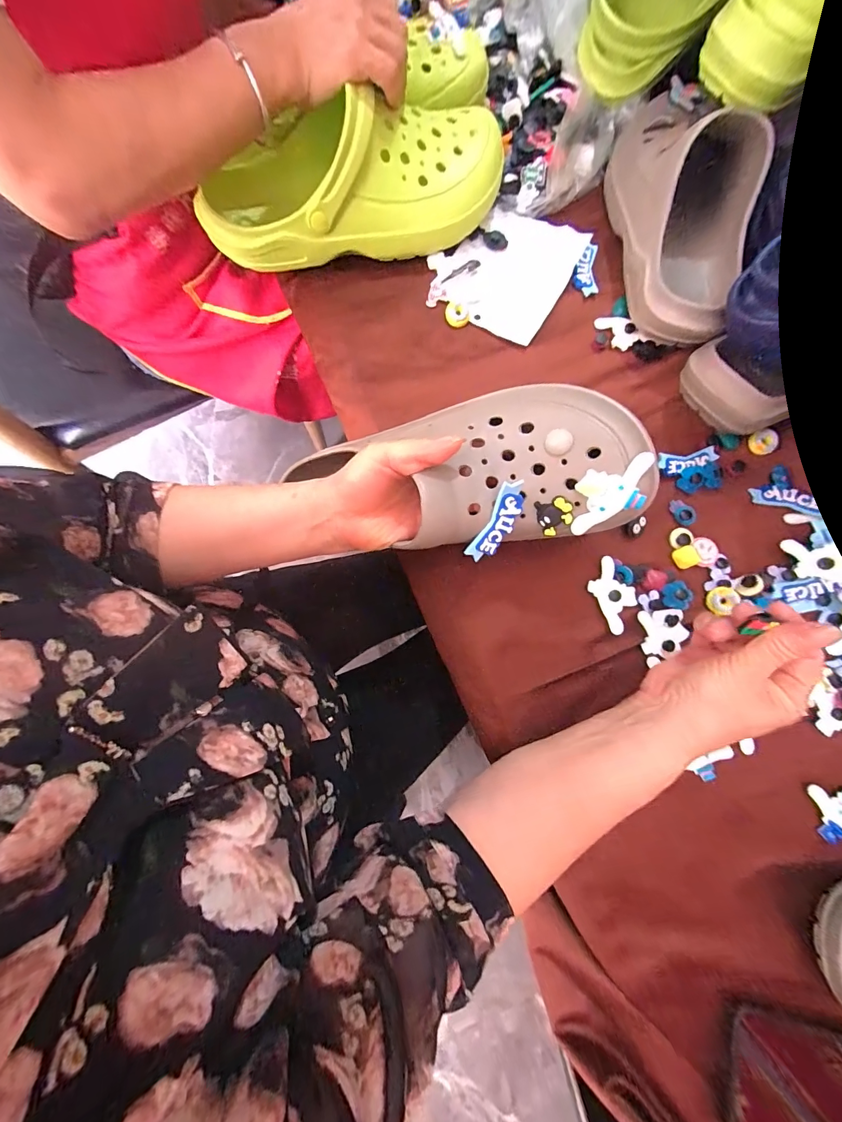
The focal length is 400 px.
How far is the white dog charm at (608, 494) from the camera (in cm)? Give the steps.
Edges: (572, 534), (655, 455)
Actual size: about 7.5 cm
Apparent size = sqrt((655 - 572)^2 + (534 - 455)^2) = 115 px
Depth = focal length * actual size / apparent size = 400 * 7.5 / 115 = 26.1 cm
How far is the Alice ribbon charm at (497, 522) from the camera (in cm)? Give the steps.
Edges: (522, 481), (474, 562)
Actual size: about 6.4 cm
Apparent size = sqrt((522 - 474)^2 + (562 - 481)^2) = 94 px
Depth = focal length * actual size / apparent size = 400 * 6.4 / 94 = 27.2 cm
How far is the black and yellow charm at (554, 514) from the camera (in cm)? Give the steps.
Edges: (554, 496), (554, 537)
Actual size: about 2.8 cm
Apparent size = 537 - 496 = 41 px
Depth = focal length * actual size / apparent size = 400 * 2.8 / 41 = 27.3 cm
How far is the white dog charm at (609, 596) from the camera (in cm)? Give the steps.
Edges: (606, 555), (619, 636)
Actual size: about 7.0 cm
Apparent size = sqrt((619 - 606)^2 + (636 - 555)^2) = 82 px
Depth = focal length * actual size / apparent size = 400 * 7.0 / 82 = 34.1 cm
